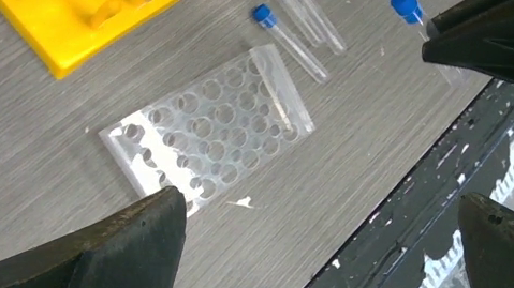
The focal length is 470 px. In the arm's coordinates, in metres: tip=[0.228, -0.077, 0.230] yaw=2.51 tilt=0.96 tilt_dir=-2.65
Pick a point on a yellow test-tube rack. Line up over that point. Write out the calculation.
Yellow test-tube rack: at (64, 4)
Spot straight below the gripper: (165, 157)
Offset right in the image ≈ -0.062 m
Offset up in the image ≈ 0.097 m
Image right, in the arm's axes = (cos(yaw), sin(yaw)) = (cos(2.51), sin(2.51)) = (-0.807, 0.590)
Image up, in the arm's axes = (-sin(yaw), cos(yaw)) = (-0.590, -0.807)
Move = offset right × image right + offset up × image up = -0.062 × (-0.807, 0.590) + 0.097 × (-0.590, -0.807) = (-0.007, -0.115) m
New position = tip + move = (0.228, -0.077) + (-0.007, -0.115) = (0.221, -0.192) m
Length of the move = √((-0.007)² + (-0.115)²) = 0.115 m
Lined up before moving (within 0.02 m)? 0.115 ≥ 0.02, so no
